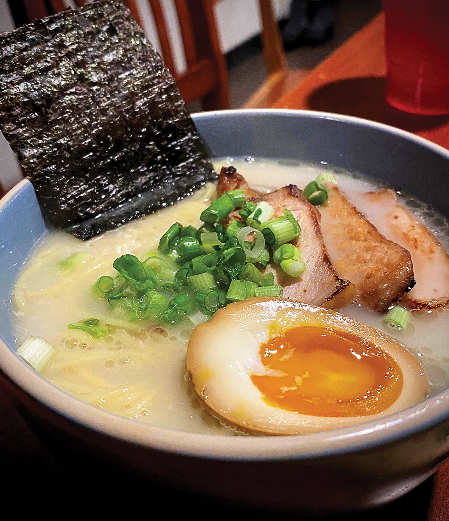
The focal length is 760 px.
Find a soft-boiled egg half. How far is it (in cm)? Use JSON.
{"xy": [297, 367], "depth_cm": 17.6}
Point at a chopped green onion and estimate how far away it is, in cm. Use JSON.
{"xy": [279, 231], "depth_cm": 22.2}
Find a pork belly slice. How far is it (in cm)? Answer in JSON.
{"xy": [364, 254], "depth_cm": 21.8}
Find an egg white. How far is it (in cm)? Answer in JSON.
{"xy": [241, 361], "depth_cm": 17.9}
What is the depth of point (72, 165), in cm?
24.1
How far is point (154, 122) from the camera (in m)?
0.256
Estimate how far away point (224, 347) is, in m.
0.182
